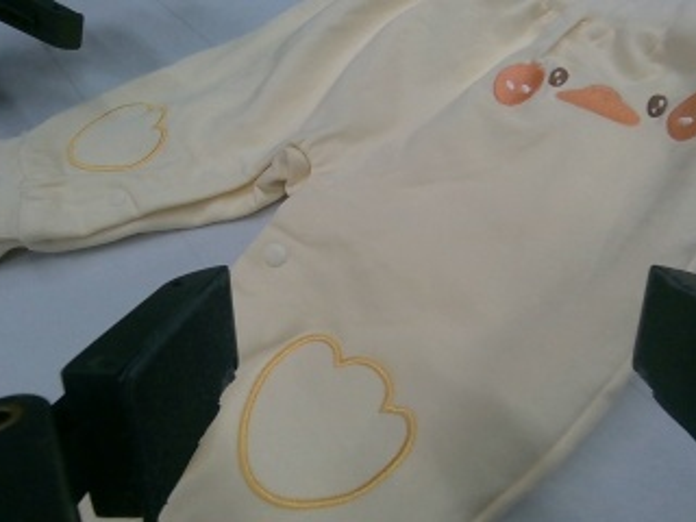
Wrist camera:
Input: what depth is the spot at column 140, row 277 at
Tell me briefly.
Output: It's about 22.8 centimetres away.
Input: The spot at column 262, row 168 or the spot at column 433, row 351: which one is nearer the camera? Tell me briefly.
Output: That would be the spot at column 433, row 351.
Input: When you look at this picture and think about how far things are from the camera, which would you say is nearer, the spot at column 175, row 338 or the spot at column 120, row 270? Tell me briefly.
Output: The closer one is the spot at column 175, row 338.
